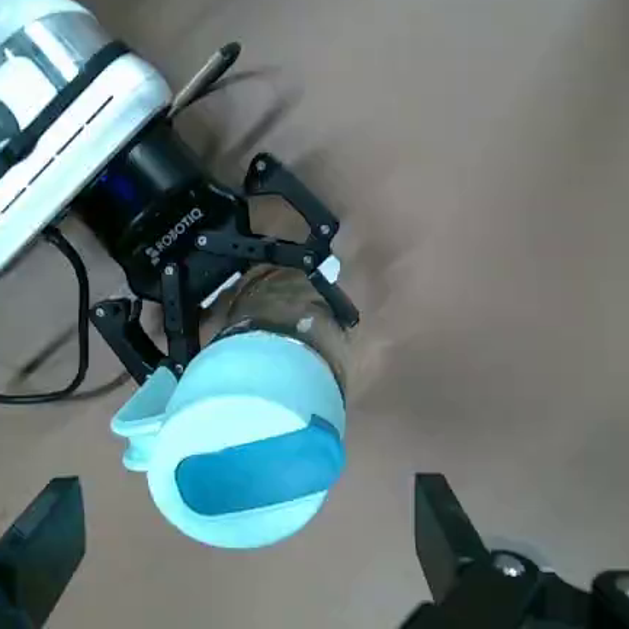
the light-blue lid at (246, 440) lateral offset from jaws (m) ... left: 0.003
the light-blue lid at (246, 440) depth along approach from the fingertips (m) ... 0.022
